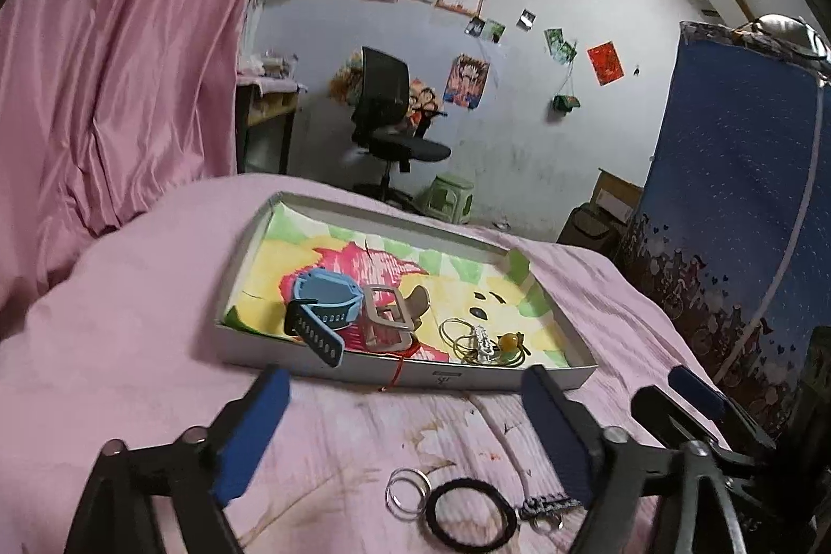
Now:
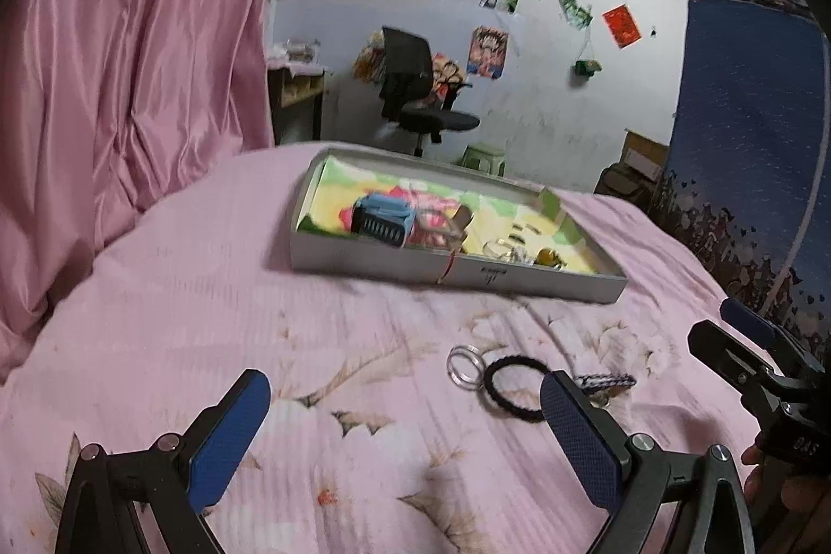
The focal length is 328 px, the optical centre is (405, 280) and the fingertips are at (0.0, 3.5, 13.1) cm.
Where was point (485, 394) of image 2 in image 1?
[426, 524]
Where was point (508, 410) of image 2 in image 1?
[449, 545]
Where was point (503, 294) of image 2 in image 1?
[457, 393]
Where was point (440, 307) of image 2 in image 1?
[383, 417]
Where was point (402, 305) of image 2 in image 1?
[340, 419]
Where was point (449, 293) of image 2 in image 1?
[395, 396]
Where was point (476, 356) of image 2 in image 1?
[420, 479]
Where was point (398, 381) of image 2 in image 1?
[330, 520]
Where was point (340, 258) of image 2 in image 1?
[273, 358]
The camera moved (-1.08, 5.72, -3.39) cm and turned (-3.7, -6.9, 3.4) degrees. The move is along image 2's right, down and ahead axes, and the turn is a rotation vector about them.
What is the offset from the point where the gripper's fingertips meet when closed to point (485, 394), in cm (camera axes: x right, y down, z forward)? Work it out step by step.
Same point in image 1: (426, 524)
Lens distortion: too large to triangulate
Depth ≈ 18.2 cm
Right of the camera ≈ 4.7 cm
Down from the camera ≈ 6.8 cm
From the fingertips = (right, down, depth) - fingertips = (4.7, 6.8, 18.2) - (0.0, 3.5, 13.1) = (4.7, 3.3, 5.1) cm
Would the fingertips close on that exact spot? no
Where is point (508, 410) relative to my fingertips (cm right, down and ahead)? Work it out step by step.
Same point in image 1: (449, 545)
Lens distortion: too large to triangulate
Depth ≈ 17.0 cm
Right of the camera ≈ 5.8 cm
Down from the camera ≈ 7.4 cm
From the fingertips = (right, down, depth) - fingertips = (5.8, 7.4, 17.0) - (0.0, 3.5, 13.1) = (5.8, 3.9, 3.9) cm
Would the fingertips close on that exact spot? no
